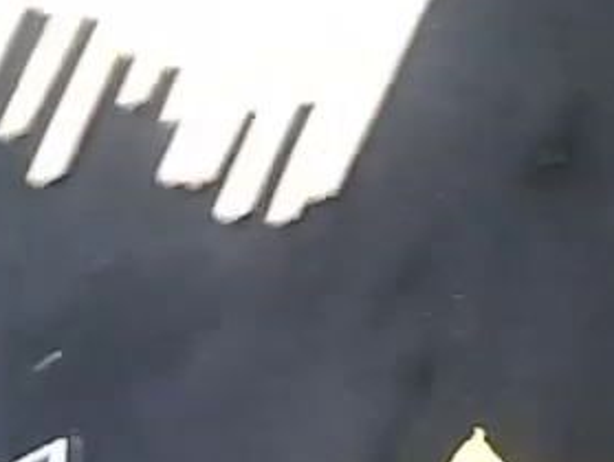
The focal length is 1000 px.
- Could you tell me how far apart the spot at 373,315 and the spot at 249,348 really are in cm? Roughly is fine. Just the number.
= 3
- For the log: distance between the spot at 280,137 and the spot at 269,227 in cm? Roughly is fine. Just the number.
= 2
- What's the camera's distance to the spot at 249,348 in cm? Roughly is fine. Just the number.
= 21
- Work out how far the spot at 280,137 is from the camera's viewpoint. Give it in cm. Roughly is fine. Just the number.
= 22
